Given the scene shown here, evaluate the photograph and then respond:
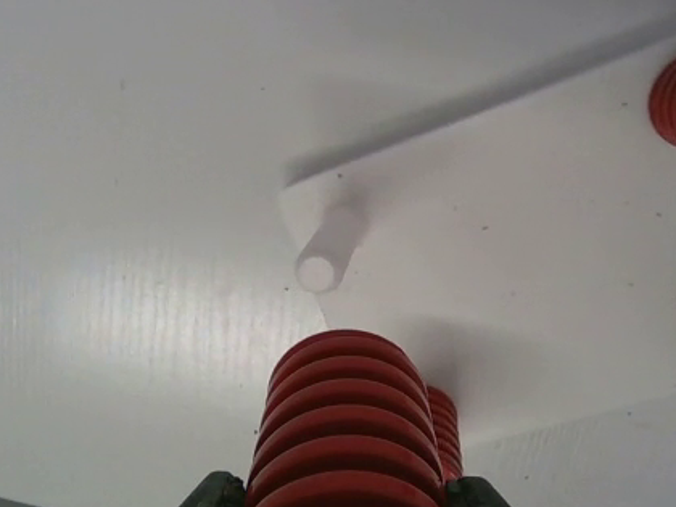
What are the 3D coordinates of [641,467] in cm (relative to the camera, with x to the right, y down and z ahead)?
(12.3, 8.7, 25.0)

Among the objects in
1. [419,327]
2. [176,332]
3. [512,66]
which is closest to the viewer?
[512,66]

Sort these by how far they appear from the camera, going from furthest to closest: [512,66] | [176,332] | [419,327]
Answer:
[176,332], [419,327], [512,66]

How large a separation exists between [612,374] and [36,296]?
23.4cm

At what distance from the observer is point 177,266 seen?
251mm

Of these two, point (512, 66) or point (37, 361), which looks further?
point (37, 361)

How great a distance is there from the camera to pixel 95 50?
232 millimetres

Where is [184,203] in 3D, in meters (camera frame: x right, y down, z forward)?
(-0.059, -0.019, 0.243)

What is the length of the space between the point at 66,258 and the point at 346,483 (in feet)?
0.698

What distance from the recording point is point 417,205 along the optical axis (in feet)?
0.741

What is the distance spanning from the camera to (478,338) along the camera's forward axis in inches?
9.32

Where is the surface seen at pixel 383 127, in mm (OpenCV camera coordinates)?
(16, -44, 228)

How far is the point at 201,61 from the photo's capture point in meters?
0.229

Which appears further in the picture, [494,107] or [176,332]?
[176,332]

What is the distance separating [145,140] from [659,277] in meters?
0.193

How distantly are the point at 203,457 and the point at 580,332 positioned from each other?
166 mm

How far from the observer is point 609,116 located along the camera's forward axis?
0.697 ft

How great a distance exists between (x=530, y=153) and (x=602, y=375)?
0.089 metres

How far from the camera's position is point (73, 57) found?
23.4 centimetres

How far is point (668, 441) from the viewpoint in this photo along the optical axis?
0.246 meters

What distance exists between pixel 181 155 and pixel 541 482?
0.643 feet

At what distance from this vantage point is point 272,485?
8.2cm
